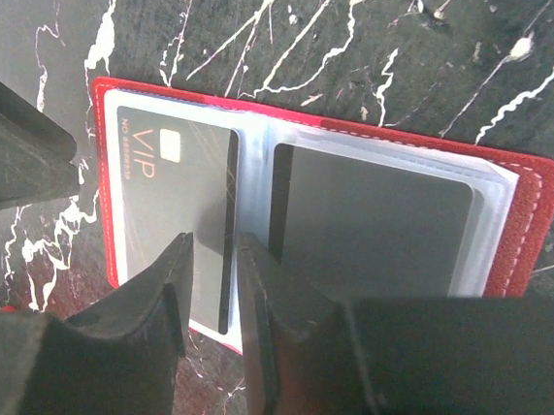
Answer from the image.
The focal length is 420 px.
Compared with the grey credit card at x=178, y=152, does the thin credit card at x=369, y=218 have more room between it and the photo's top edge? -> Yes.
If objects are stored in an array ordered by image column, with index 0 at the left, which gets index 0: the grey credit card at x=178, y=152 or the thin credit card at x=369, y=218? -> The grey credit card.
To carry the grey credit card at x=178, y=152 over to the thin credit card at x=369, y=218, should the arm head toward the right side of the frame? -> Yes.
